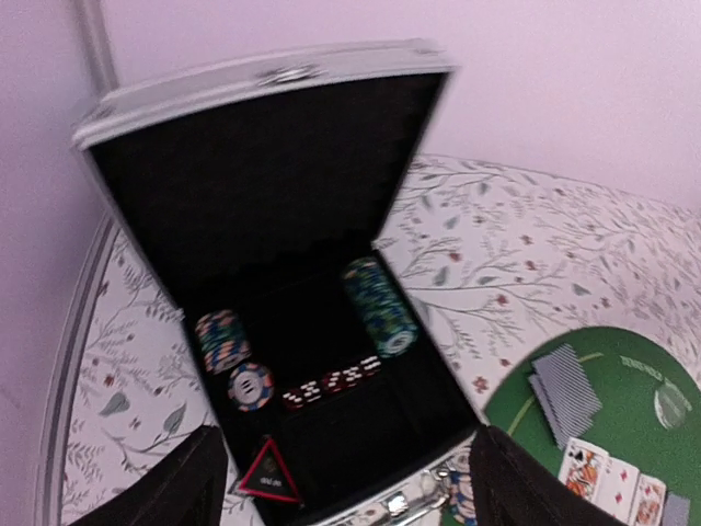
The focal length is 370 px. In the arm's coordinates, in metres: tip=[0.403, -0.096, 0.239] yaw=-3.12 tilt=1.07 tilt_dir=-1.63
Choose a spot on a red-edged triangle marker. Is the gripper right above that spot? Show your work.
Red-edged triangle marker: pixel (266, 481)
Going straight down, the gripper lands at: (314, 474)
Offset right in the picture ≈ -0.037 m
Offset up in the picture ≈ -0.008 m
Picture right, in the arm's axes = (cos(yaw), sin(yaw)) = (cos(-3.12), sin(-3.12)) = (-1.000, -0.022)
Picture up, in the arm's axes = (-sin(yaw), cos(yaw)) = (0.022, -1.000)
Move = offset right * picture right + offset up * picture up = -0.037 * (-1.000, -0.022) + (-0.008) * (0.022, -1.000) = (0.037, 0.009) m
Goal = tip + move = (0.403, -0.096) + (0.037, 0.009) = (0.440, -0.087) m
Distance to move = sqrt(0.037^2 + 0.009^2) = 0.038 m
Lined up (within 0.02 m)? 0.038 >= 0.02, so no
